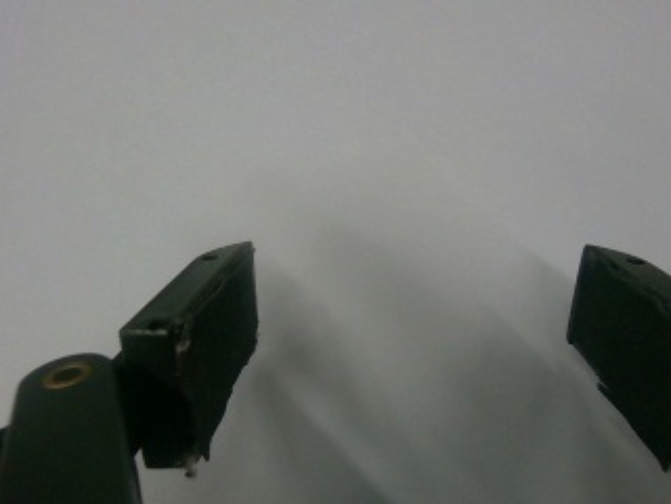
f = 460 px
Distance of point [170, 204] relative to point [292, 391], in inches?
3.0

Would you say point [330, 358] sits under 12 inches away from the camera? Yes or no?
yes

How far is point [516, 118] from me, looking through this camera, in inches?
6.8

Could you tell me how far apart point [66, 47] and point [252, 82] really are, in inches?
3.1

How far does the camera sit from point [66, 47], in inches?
7.6

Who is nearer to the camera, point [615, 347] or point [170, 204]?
point [615, 347]

